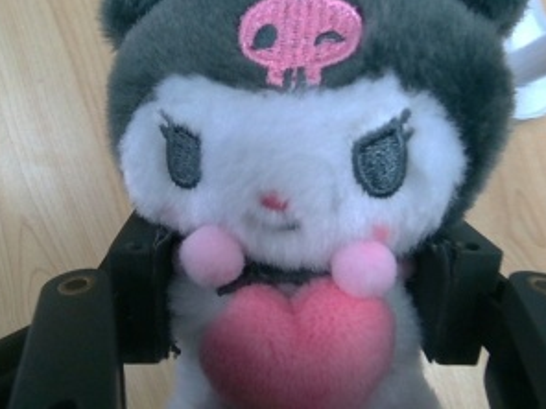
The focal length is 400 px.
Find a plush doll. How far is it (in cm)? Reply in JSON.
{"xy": [310, 87], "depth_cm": 6.6}
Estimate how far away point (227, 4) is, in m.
0.066
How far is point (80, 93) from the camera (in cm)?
23.6
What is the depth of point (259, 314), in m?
0.069
